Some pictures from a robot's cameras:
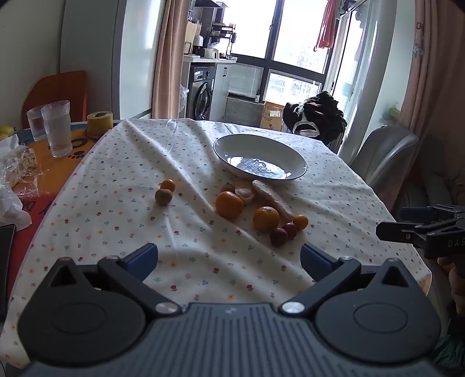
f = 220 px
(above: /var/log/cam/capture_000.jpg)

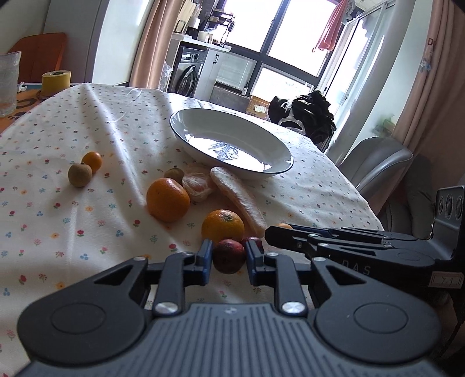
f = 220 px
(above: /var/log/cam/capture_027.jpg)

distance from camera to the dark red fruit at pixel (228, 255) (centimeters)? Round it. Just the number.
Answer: 13
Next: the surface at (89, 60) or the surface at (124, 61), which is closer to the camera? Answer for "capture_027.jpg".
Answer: surface at (89, 60)
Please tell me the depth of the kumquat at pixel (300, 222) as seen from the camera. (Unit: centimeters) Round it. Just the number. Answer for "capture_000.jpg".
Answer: 33
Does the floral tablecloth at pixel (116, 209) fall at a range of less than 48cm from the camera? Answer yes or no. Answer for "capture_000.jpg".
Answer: Yes.
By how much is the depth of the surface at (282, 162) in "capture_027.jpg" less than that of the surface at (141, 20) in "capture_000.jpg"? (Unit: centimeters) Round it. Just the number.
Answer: 45
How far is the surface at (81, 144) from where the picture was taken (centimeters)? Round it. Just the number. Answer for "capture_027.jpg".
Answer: 24
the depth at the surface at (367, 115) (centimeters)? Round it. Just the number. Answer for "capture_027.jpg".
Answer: 111
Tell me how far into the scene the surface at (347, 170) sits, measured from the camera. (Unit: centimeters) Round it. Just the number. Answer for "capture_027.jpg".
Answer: 124
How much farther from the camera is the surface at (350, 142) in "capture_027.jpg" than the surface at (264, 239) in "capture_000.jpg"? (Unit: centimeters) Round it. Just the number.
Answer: 93
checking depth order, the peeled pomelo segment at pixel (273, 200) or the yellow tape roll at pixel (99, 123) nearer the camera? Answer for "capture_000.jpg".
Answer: peeled pomelo segment
